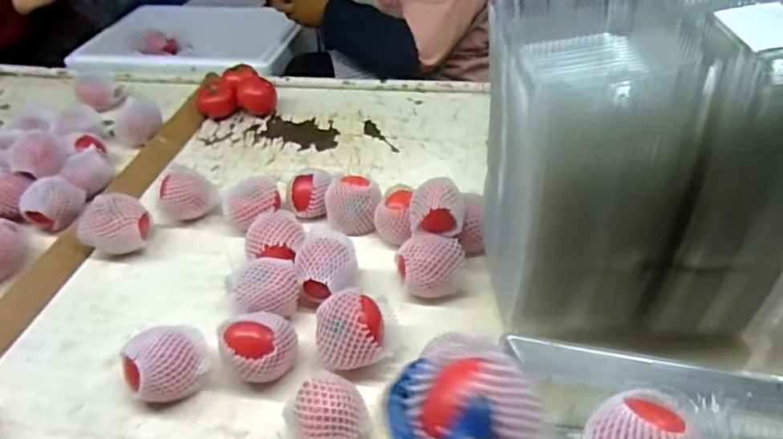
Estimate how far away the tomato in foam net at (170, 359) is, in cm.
66.3
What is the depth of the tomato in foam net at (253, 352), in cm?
66.8
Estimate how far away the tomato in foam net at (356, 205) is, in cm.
85.2
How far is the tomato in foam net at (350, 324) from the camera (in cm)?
66.7
